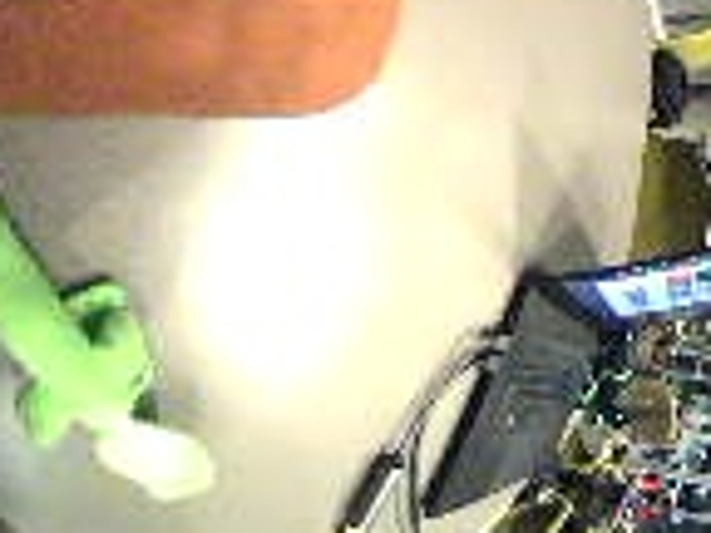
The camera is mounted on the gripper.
<question>Checking: how far is pixel <155, 71> from my camera right now?
Options: 7.0 cm | 4.1 cm</question>
<answer>7.0 cm</answer>
<question>Work out how far pixel <244, 303> is from the camera's viewpoint.
Options: 42.8 cm | 27.9 cm | 65.6 cm | 18.2 cm</question>
<answer>18.2 cm</answer>
<question>From where this photo was taken, how far away is pixel <170, 180>?
Options: 63.2 cm | 14.4 cm | 30.2 cm</question>
<answer>14.4 cm</answer>
<question>What's the distance from my viewpoint to pixel <323, 180>?
Options: 9.3 cm | 18.5 cm | 6.6 cm | 13.1 cm</question>
<answer>18.5 cm</answer>
